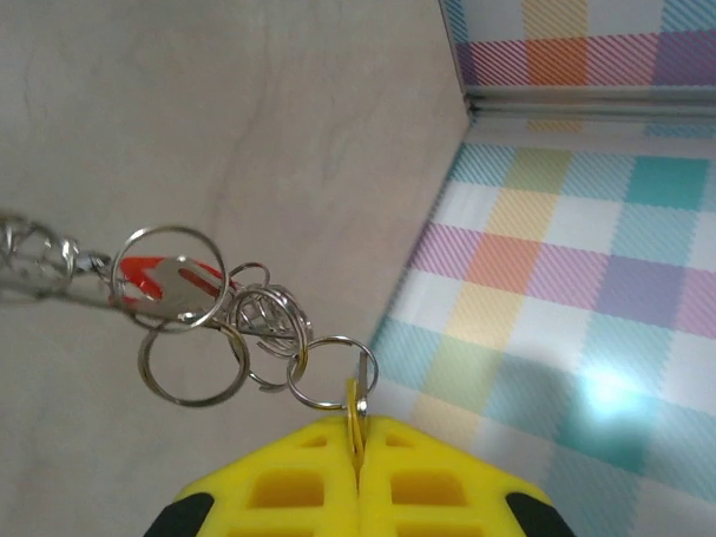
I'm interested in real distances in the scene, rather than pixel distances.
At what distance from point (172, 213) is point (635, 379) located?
0.532 metres

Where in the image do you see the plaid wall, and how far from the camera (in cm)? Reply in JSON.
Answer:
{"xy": [592, 244], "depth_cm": 64.3}

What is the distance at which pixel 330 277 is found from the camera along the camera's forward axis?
0.532m

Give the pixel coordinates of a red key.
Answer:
(156, 277)

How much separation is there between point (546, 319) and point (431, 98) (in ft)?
1.113

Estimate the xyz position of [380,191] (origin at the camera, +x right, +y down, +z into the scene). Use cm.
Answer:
(2.8, -9.6, 58.4)

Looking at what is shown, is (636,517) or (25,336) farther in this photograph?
(636,517)

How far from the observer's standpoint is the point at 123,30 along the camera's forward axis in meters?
0.285

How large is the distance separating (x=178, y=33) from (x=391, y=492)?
13.41 inches

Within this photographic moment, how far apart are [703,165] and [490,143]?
30.3 centimetres

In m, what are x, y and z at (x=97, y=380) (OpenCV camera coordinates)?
(-0.182, 0.078, 0.318)

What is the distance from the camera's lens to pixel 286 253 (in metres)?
0.458

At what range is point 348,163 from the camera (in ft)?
1.689

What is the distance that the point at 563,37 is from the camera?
67.3cm

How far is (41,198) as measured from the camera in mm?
266

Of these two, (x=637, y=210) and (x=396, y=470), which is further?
(x=637, y=210)

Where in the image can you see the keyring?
[26,254]

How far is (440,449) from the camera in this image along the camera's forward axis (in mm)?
77

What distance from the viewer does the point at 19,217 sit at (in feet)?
0.825

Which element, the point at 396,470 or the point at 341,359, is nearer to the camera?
the point at 396,470
